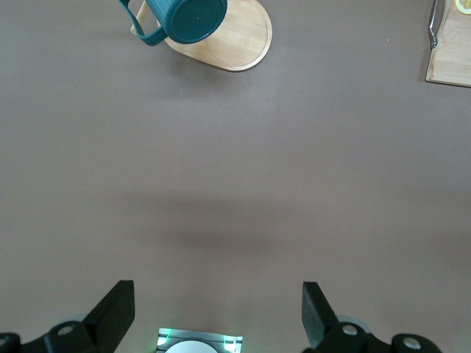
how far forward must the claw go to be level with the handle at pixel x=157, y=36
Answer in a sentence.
To be level with the handle at pixel x=157, y=36, the gripper must still advance 17.6 cm.

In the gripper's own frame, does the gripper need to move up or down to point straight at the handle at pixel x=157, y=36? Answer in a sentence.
For pointing at the handle at pixel x=157, y=36, the required vertical shift in gripper coordinates is up.

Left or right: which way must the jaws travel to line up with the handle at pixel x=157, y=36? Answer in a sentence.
Aligning the TCP with the handle at pixel x=157, y=36 requires a shift to the left.

